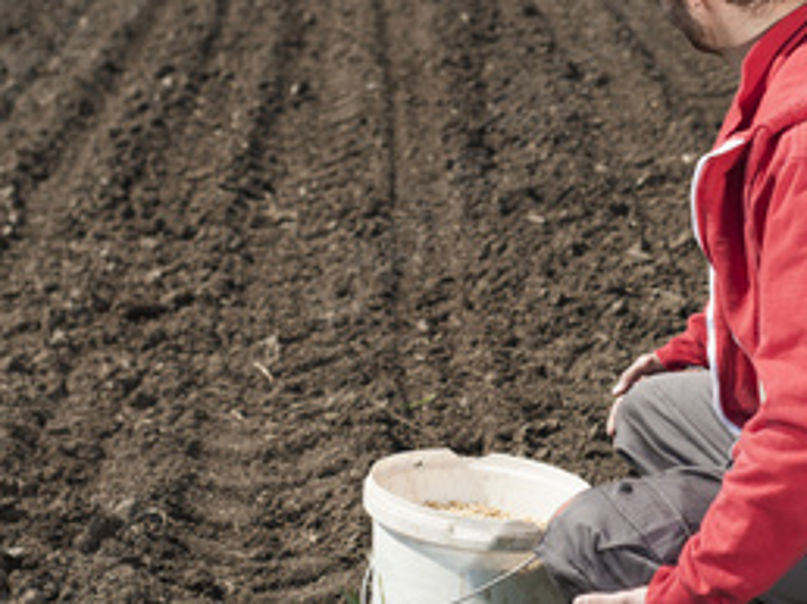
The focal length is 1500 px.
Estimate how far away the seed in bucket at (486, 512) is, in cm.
316.2
